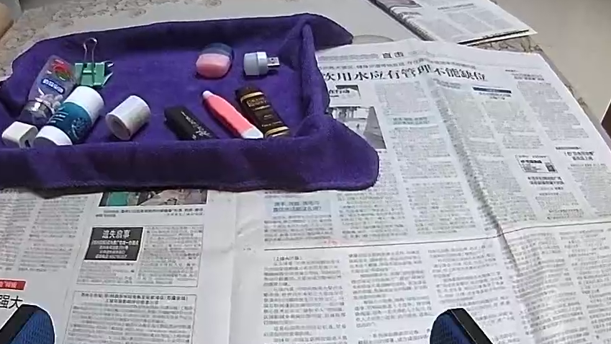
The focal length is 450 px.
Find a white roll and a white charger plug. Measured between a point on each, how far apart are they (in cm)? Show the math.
White roll: pixel (127, 115), depth ≈ 37.6 cm
White charger plug: pixel (16, 133), depth ≈ 37.5 cm
Difference in the image plane ≈ 11.1 cm
Depth difference = 37.6 − 37.5 = 0.1 cm
Total distance = √(difference in the image plane² + depth difference²) = √(11.1² + 0.1²) = 11.1 cm
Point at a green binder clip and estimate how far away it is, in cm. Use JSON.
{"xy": [96, 70], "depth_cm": 45.4}
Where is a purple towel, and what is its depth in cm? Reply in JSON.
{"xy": [163, 174], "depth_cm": 34.2}
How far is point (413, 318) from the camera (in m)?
0.257
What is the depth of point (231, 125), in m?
0.376
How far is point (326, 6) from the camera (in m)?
0.562
